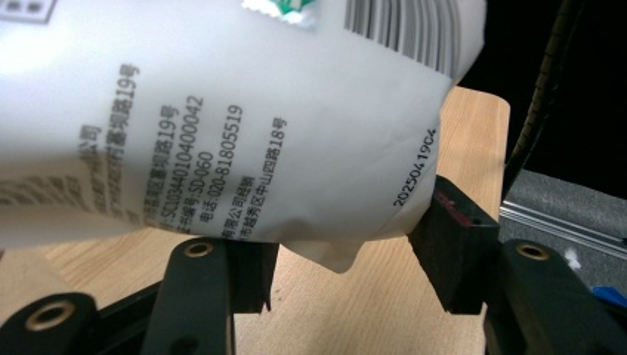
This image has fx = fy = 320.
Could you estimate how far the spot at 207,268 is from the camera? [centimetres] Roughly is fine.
~6cm
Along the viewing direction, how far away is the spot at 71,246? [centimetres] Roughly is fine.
~18cm
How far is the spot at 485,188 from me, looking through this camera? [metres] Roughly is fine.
~0.23m
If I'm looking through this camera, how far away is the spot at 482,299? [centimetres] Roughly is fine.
~8cm
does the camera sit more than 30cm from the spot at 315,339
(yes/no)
no
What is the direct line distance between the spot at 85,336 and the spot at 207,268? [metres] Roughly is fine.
~0.02m
